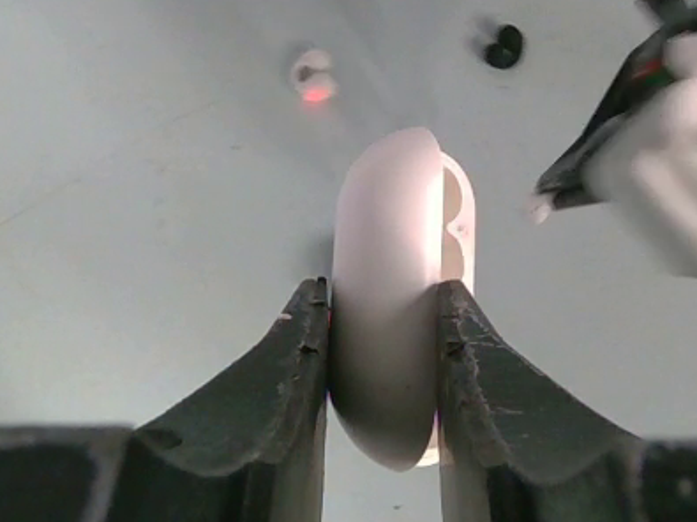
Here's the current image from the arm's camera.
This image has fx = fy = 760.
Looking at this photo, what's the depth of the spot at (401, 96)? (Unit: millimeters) 420 mm.
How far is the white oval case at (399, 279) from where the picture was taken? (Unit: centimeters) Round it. 13 cm.
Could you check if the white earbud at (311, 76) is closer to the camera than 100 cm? Yes.
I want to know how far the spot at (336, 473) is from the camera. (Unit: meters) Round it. 0.39 m.
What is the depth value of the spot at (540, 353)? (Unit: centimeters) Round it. 42 cm.
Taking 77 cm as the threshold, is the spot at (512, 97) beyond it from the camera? No.
